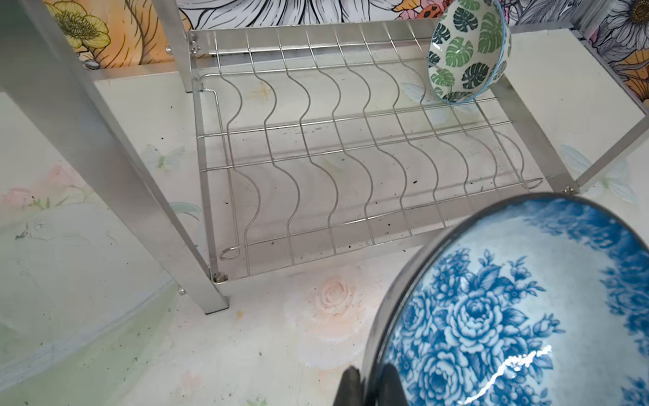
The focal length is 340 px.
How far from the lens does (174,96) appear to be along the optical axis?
445mm

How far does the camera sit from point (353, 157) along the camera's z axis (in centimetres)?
41.1

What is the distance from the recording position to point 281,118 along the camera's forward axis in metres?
0.435

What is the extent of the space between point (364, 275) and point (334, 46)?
0.927 ft

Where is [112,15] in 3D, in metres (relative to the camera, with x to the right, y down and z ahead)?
(-0.247, -0.209, 0.435)

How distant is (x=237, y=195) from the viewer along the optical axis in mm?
382

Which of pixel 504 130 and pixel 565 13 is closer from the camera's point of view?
pixel 504 130

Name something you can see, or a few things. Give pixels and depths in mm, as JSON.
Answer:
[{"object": "green leaf bowl", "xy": [469, 46], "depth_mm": 426}]

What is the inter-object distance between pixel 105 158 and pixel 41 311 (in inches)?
9.97

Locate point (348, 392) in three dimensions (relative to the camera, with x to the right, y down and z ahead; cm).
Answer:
(0.6, 4.3, 8.1)

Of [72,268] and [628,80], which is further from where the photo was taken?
[628,80]

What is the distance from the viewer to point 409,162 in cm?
41.1

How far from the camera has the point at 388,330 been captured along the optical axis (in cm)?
8.4

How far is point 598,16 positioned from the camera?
590 mm

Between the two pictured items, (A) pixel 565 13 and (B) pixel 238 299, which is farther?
(A) pixel 565 13

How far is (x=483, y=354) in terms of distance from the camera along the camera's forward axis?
0.134m

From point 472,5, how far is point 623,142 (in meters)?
0.228

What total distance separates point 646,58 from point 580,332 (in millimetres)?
703
